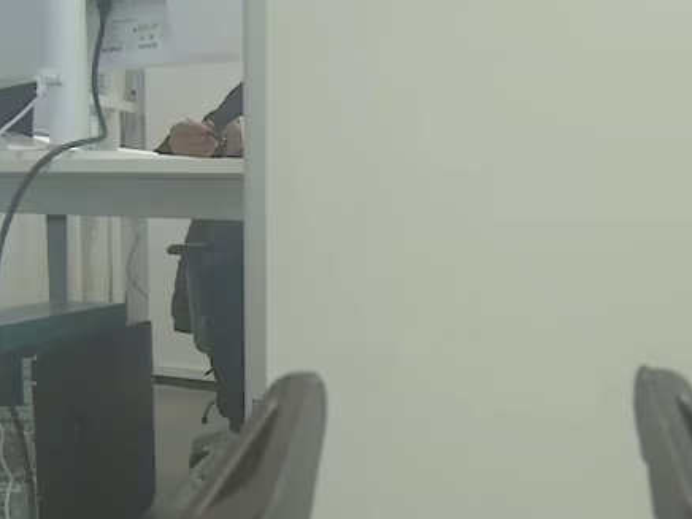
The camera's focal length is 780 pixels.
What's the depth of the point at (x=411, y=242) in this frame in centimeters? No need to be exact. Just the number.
77
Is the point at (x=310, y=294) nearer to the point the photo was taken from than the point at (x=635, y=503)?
no
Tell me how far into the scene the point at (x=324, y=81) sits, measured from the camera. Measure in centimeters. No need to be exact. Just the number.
81
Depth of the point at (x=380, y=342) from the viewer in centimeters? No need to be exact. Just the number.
79
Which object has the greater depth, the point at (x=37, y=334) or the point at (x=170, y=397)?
point at (x=170, y=397)
